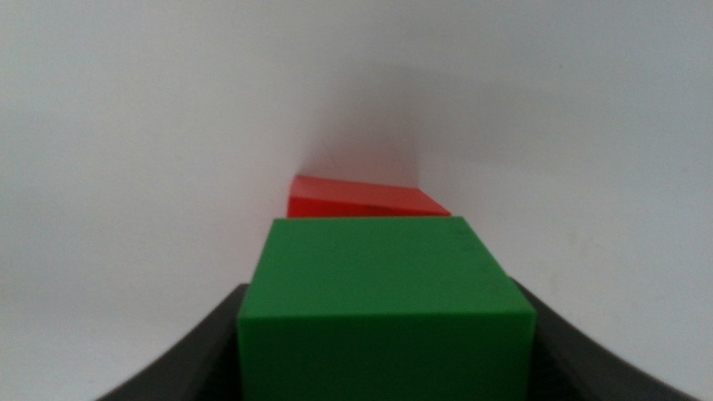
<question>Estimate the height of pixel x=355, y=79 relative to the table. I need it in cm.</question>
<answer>~0.0 centimeters</answer>
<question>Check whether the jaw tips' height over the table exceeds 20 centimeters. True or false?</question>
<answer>false</answer>
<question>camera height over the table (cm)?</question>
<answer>~18.7 centimeters</answer>
